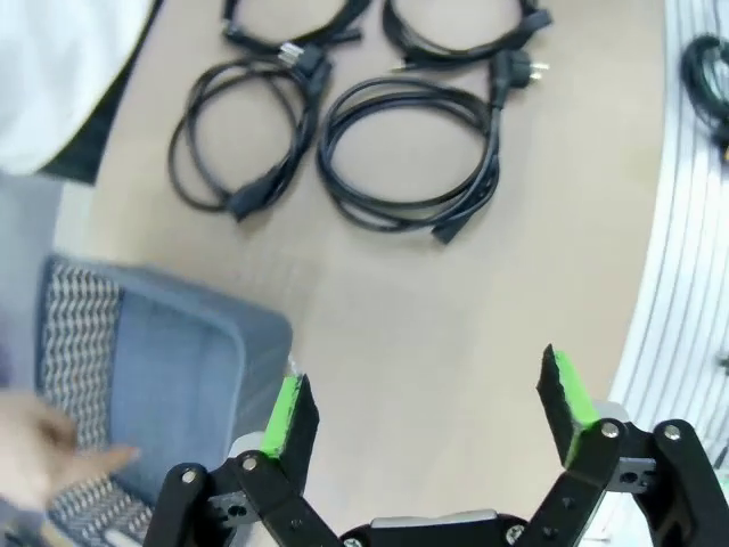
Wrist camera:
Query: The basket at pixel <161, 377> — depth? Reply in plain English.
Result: The depth is 40.0 cm.
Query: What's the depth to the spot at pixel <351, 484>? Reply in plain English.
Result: About 37.3 cm from the camera.
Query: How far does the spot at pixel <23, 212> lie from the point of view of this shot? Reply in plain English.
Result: Roughly 153.4 cm from the viewpoint.
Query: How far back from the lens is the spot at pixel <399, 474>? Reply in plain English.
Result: 36.6 cm.
